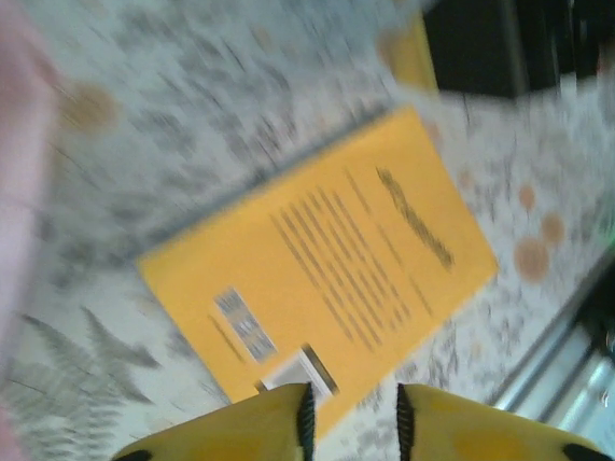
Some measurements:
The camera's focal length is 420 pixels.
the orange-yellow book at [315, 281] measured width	14.1 cm
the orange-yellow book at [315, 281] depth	25.7 cm
